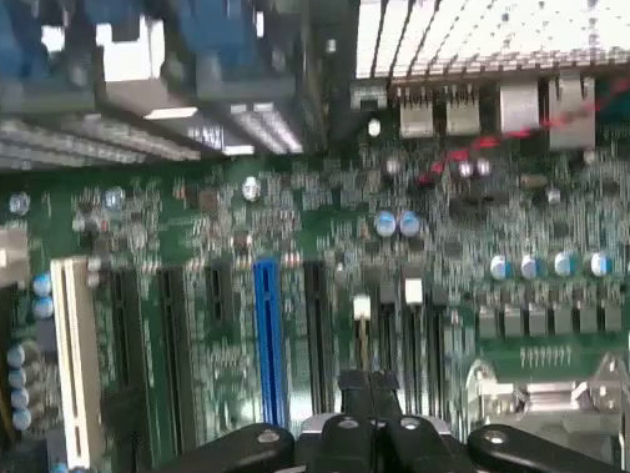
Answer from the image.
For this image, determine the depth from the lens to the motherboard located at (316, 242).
Approximately 20.9 centimeters.
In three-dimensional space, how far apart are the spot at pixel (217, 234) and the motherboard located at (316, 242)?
Approximately 4.2 centimeters.
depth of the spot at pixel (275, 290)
Approximately 20.3 centimeters.
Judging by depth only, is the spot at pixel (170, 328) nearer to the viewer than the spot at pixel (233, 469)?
No.
